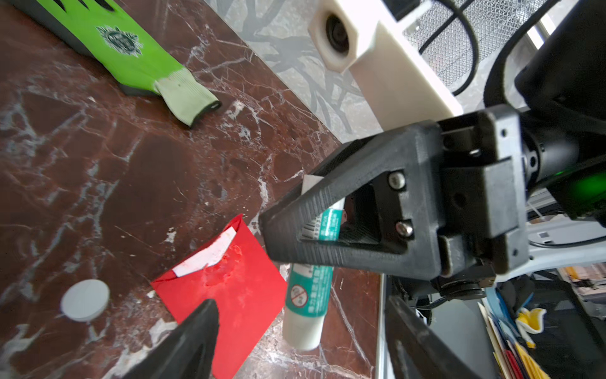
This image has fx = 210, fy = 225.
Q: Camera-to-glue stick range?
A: 10.3 cm
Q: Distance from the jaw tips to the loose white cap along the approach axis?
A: 3.7 cm
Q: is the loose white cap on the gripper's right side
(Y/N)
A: N
